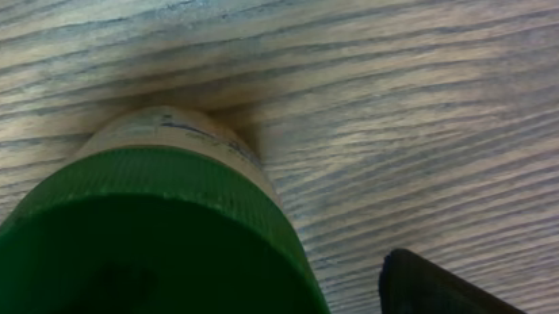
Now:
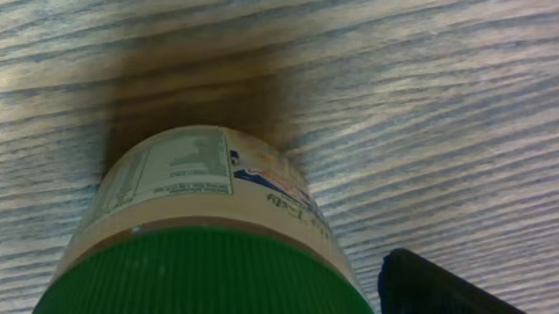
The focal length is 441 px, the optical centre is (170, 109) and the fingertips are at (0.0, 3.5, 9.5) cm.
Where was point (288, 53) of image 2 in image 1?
[256, 111]
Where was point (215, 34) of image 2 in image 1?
[194, 94]
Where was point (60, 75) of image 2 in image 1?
[59, 126]
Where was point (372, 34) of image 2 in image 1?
[326, 96]
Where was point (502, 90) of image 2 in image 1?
[438, 143]
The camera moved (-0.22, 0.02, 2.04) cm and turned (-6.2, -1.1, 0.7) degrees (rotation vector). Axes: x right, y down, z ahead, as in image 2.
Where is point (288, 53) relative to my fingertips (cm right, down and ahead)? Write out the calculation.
In image 1: (256, 111)
Lens distortion: small
Corrected for the turn = (256, 111) rotated by (6.2, 1.1, -0.7) degrees = (265, 62)
Parallax in x = 265 − 288 = -23 px
Pixels from centre = 265 − 170 = 95 px
Depth = (focal length × move right − pixels from centre × move ahead) ÷ parallax = (441 × (-0.22) − 95 × 2.04) ÷ (-23) = (-97.02 − 193.8) ÷ (-23) = -290.82 ÷ (-23) = 12.6 cm
Right of the camera = (x − centre x) × depth ÷ focal length = (288 − 170) × 12.6 ÷ 441 = 3.4 cm
Down from the camera = (y − centre y) × depth ÷ focal length = (53 − 109) × 12.6 ÷ 441 = -1.6 cm
From the fingertips = (right, down, depth) − fingertips = (3.4, -1.6, 12.6) − (0.0, 3.5, 9.5) = (3.4, -5.1, 3.1) cm
Would the fingertips close on that exact spot? no
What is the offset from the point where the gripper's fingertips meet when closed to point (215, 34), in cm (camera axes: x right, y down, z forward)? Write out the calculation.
In image 1: (194, 94)
Lens distortion: small
Corrected for the turn = (194, 94) rotated by (6.2, 1.1, -0.7) degrees = (202, 45)
Parallax in x = 202 − 215 = -13 px
Pixels from centre = 202 − 170 = 32 px
Depth = (focal length × move right − pixels from centre × move ahead) ÷ parallax = (441 × (-0.22) − 32 × 2.04) ÷ (-13) = (-97.02 − 65.28) ÷ (-13) = -162.3 ÷ (-13) = 12.5 cm
Right of the camera = (x − centre x) × depth ÷ focal length = (215 − 170) × 12.5 ÷ 441 = 1.3 cm
Down from the camera = (y − centre y) × depth ÷ focal length = (34 − 109) × 12.5 ÷ 441 = -2.1 cm
From the fingertips = (right, down, depth) − fingertips = (1.3, -2.1, 12.5) − (0.0, 3.5, 9.5) = (1.3, -5.6, 3.0) cm
Would the fingertips close on that exact spot? no
